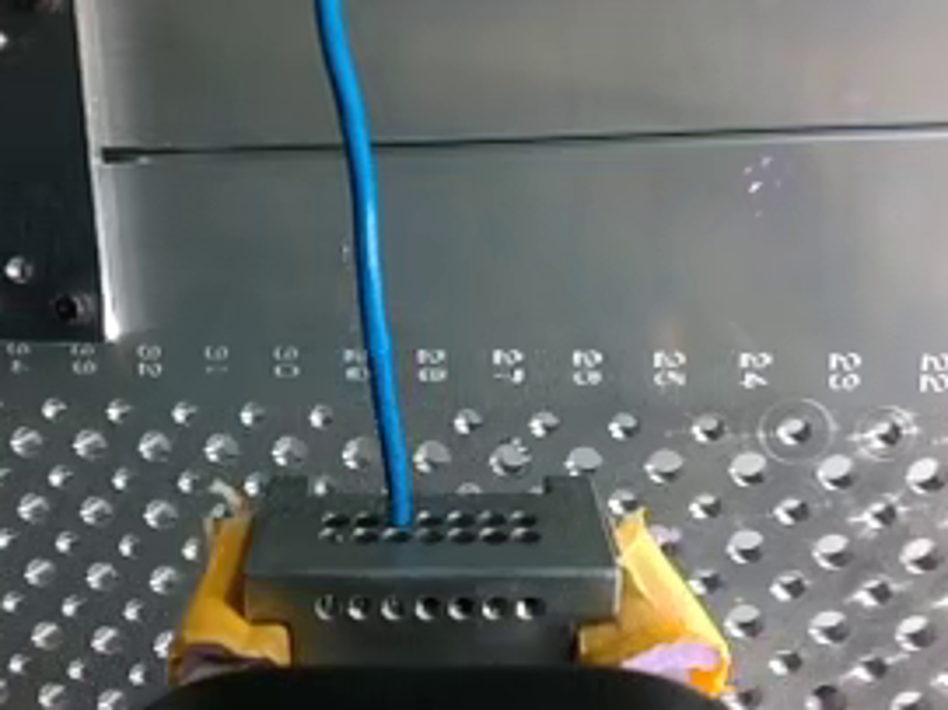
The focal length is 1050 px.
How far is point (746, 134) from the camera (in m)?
0.246
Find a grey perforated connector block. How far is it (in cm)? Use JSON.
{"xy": [474, 585], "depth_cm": 12.2}
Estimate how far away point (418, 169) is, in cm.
26.4
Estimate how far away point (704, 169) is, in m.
0.249
